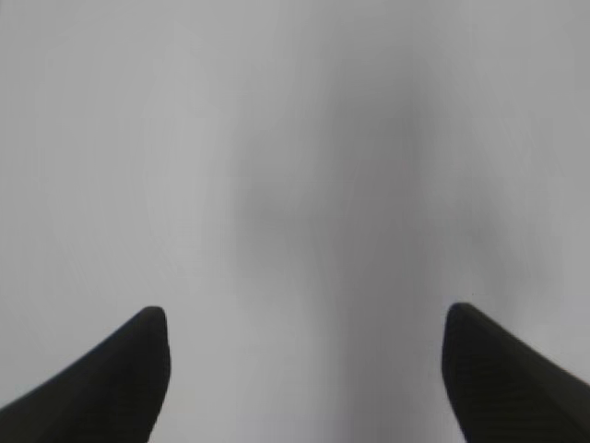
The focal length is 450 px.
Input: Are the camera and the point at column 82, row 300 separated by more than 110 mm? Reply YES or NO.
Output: YES
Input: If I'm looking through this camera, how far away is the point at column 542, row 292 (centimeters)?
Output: 18.9 cm
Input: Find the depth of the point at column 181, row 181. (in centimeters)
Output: 25.1 cm
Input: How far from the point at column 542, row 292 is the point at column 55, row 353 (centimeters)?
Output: 26.9 cm
